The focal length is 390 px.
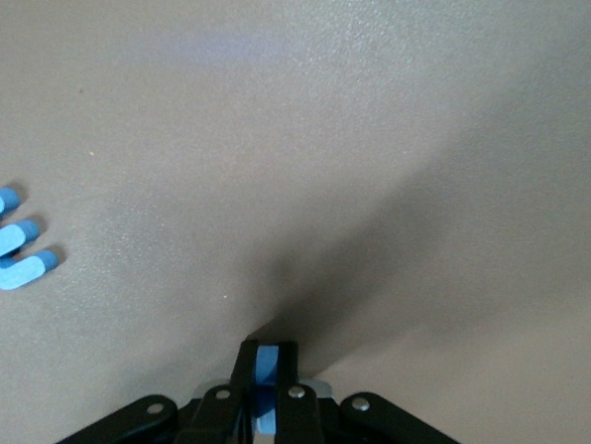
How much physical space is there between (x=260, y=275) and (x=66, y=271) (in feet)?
0.258

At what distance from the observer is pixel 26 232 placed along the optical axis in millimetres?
144

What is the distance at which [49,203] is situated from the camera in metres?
0.148

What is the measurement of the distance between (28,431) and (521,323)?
0.217 m

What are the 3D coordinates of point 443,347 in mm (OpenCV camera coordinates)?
(60, 51, 155)

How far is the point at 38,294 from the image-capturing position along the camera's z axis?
0.513 ft

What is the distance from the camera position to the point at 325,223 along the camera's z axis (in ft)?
0.477

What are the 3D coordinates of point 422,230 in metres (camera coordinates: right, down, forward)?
(0.048, 0.003, 0.145)

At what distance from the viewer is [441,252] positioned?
0.480ft

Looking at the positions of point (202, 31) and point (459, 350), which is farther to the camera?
point (459, 350)

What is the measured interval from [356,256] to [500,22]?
9.5 cm

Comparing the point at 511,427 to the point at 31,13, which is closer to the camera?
the point at 31,13

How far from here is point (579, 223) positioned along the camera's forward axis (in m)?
0.142

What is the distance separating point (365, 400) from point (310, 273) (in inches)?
2.09

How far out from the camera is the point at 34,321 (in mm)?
159

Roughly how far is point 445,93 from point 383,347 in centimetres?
10.0

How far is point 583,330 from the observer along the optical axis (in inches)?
5.95

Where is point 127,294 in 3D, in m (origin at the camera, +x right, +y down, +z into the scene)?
(-0.068, 0.029, 0.155)

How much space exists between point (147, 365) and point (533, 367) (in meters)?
0.160

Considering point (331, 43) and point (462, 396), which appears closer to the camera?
point (331, 43)

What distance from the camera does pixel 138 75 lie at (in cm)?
13.6
